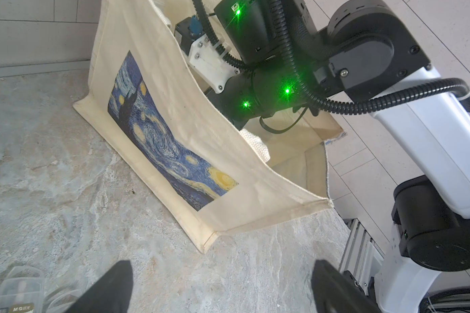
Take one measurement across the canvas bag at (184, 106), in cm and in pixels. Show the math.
True size ≈ 34.8 cm
Opposite edges: (101, 10), (283, 221)
Size in pixels = √((283 − 101)² + (221 − 10)²) = 279 px
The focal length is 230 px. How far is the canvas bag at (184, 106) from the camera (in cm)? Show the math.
Distance = focal length × true size ÷ size in pixels = 230 × 34.8 ÷ 279 = 28.7 cm
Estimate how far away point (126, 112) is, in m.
0.351
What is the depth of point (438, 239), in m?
0.273
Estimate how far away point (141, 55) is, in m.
0.275
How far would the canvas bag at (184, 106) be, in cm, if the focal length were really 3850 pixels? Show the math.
Distance = focal length × true size ÷ size in pixels = 3850 × 34.8 ÷ 279 = 480.2 cm
